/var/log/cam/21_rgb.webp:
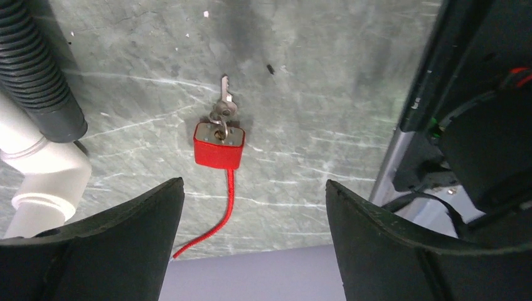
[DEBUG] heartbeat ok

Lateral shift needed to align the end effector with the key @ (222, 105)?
left: 22 mm

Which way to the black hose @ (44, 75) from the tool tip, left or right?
left

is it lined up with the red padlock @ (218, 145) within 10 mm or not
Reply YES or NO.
NO

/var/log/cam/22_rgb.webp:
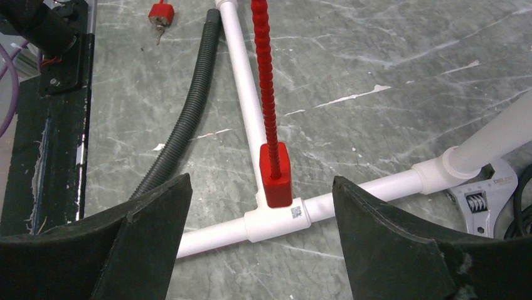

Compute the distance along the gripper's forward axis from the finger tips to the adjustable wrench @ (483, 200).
about 56 mm

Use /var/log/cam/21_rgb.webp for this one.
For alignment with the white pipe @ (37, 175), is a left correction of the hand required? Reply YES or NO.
YES

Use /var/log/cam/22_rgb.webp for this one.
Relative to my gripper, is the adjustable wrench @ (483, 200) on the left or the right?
right

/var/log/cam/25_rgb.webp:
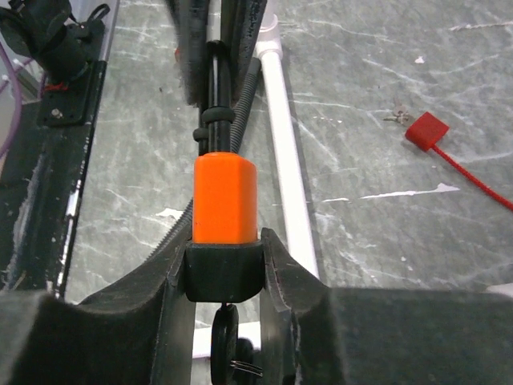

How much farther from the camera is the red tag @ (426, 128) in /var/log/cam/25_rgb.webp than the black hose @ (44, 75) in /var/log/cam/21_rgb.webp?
244 mm

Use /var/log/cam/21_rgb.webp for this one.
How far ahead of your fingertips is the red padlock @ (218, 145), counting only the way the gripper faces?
about 35 mm

